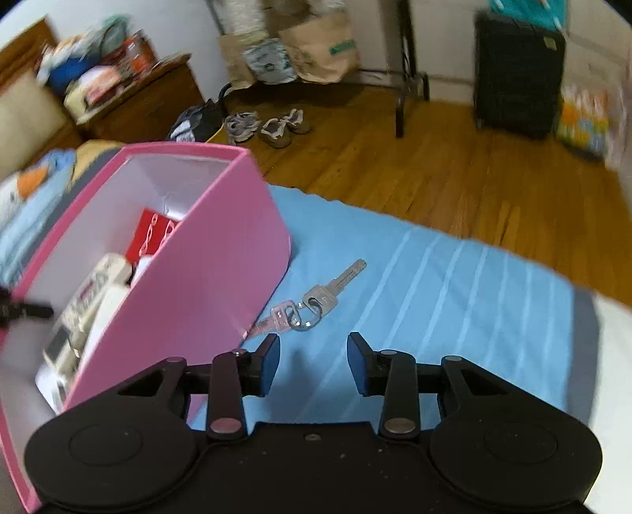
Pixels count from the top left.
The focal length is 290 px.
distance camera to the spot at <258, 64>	1.090 metres
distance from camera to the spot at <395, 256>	0.235 metres
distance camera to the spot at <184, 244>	0.144 metres
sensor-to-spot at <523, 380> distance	0.151 metres
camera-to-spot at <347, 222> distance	0.266 metres
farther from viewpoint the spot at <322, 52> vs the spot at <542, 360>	the spot at <322, 52>
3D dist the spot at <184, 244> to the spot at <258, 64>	1.359 metres
